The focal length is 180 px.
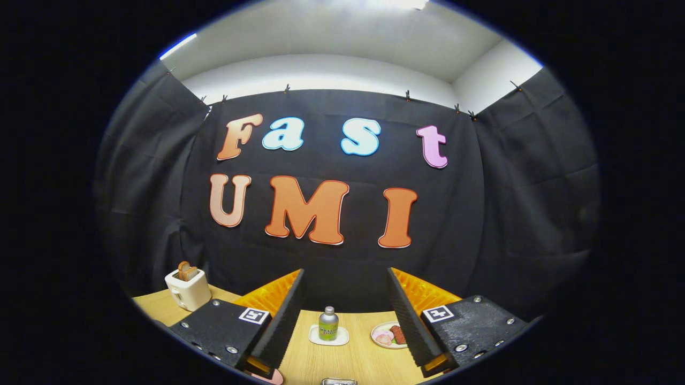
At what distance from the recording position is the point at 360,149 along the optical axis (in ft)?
2.573

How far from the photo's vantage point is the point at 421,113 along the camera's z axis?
2.698 ft

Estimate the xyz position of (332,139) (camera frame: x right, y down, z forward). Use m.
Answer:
(-0.070, -0.327, 0.792)

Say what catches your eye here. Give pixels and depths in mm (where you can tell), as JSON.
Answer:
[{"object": "wooden table", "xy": [359, 363]}, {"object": "small green-labelled bottle", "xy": [328, 323], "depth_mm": 390}]

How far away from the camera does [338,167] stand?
2.537 ft

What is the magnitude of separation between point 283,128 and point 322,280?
88.7cm

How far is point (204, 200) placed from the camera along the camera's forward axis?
0.763 meters

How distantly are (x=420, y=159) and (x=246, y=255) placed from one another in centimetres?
101.8

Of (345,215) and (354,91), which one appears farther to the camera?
(354,91)

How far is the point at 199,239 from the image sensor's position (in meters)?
0.739

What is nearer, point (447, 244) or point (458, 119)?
point (447, 244)

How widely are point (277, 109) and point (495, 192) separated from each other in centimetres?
129.6

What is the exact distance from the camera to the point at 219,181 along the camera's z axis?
2.519 feet

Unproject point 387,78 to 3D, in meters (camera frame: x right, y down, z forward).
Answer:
(0.322, -1.091, 1.029)

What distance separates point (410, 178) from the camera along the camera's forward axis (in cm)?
77.2

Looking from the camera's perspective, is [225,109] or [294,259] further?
[225,109]

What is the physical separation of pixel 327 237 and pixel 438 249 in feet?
1.750

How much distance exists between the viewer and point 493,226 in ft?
2.133
